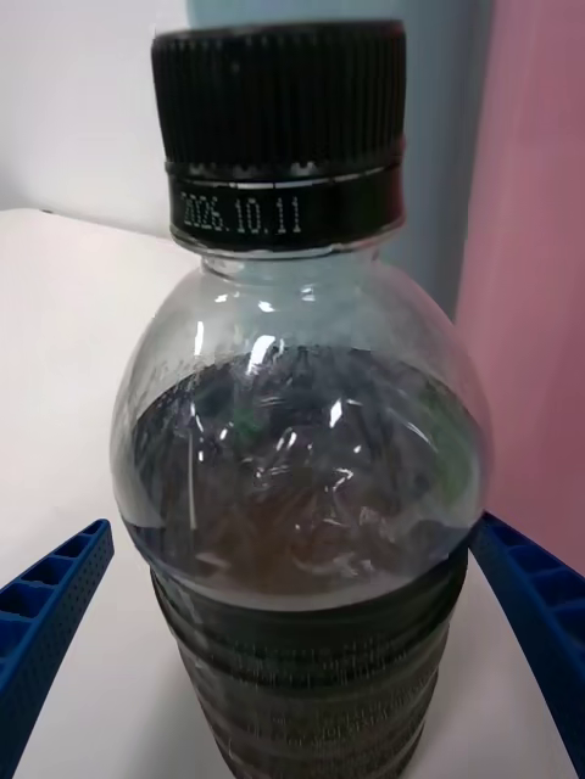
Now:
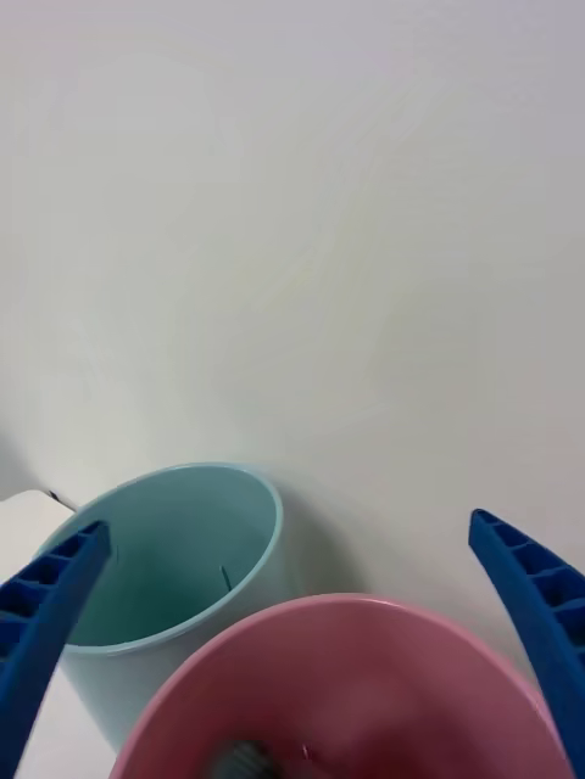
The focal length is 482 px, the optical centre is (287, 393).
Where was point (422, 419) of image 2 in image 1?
out of view
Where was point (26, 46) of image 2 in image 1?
out of view
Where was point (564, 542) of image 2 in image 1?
out of view
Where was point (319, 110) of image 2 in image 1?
out of view
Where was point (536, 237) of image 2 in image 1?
out of view
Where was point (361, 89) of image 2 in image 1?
out of view
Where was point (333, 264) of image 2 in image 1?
out of view
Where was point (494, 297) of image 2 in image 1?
out of view
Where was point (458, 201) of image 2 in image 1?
out of view
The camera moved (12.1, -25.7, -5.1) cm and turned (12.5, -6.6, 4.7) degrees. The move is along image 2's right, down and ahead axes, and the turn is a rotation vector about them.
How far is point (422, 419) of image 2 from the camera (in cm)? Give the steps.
Match in image 1: out of view, so can't triangulate
Depth ~ 26.1 cm
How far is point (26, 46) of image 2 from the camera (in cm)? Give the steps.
Match in image 1: out of view, so can't triangulate
Depth ~ 33.8 cm
